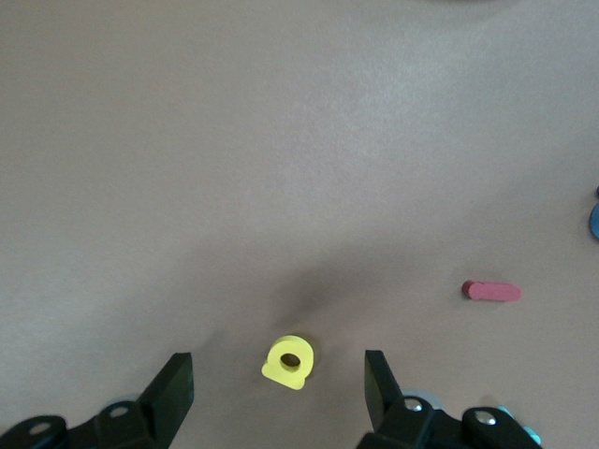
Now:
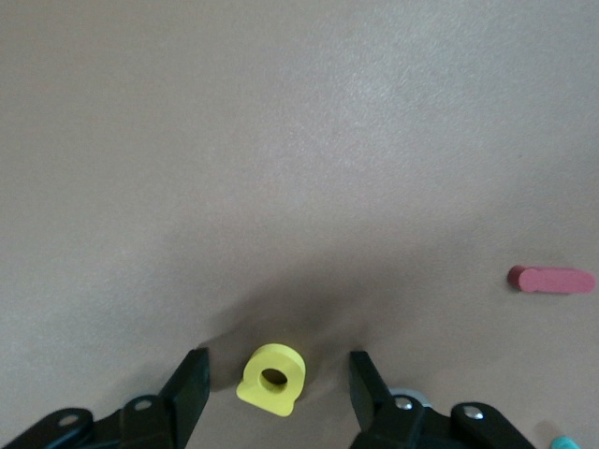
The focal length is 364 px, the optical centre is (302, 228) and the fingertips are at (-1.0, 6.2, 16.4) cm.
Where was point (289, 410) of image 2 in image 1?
[301, 385]
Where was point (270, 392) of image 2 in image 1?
[287, 371]
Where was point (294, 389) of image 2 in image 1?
[305, 369]
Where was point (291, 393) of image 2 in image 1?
[303, 372]
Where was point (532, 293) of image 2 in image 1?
[478, 300]
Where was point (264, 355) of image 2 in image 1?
[283, 343]
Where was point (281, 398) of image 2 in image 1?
[295, 375]
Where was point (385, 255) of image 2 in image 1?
[374, 271]
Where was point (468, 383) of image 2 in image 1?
[433, 366]
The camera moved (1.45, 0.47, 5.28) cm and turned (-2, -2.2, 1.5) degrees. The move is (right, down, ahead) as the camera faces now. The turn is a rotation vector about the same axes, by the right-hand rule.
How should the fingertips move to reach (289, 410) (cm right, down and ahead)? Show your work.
Match in image 1: (301, 385)
Lens distortion: small
Without the rotation = (301, 385) rotated by (2, 2.2, -1.5) degrees = (319, 370)
Parallax in y = 370 - 410 = -40 px
Pixels from centre = 370 - 228 = 142 px
Depth = (focal length · move down - pixels from centre · move ahead) / parallax = (364 · 0.47 - 142 · 5.28) / (-40) = (171.08 - 749.76) / (-40) = -578.68 / (-40) = 14.5 cm
Right of the camera = (x - centre x) · depth / focal length = (289 - 302) · 14.5 / 364 = -0.5 cm
Down from the camera = (y - centre y) · depth / focal length = (410 - 228) · 14.5 / 364 = 7.2 cm
Offset = (right, down, depth) - fingertips = (-0.5, 7.2, 14.5) - (-1.0, 6.2, 16.4) = (0.5, 1.0, -1.9) cm
Is that point where the fingertips would close? yes
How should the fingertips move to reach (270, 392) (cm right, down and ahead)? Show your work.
Match in image 1: (287, 371)
Lens distortion: small
Without the rotation = (287, 371) rotated by (2, 2.2, -1.5) degrees = (305, 357)
Parallax in x = 305 - 270 = 35 px
Pixels from centre = 305 - 302 = 3 px
Depth = (focal length · move right - pixels from centre · move ahead) / parallax = (364 · 1.45 - 3 · 5.28) / 35 = (527.8 - 15.84) / 35 = 511.96 / 35 = 14.6 cm
Right of the camera = (x - centre x) · depth / focal length = (270 - 302) · 14.6 / 364 = -1.3 cm
Down from the camera = (y - centre y) · depth / focal length = (392 - 228) · 14.6 / 364 = 6.6 cm
Offset = (right, down, depth) - fingertips = (-1.3, 6.6, 14.6) - (-1.0, 6.2, 16.4) = (-0.3, 0.4, -1.8) cm
Is that point where the fingertips would close? yes
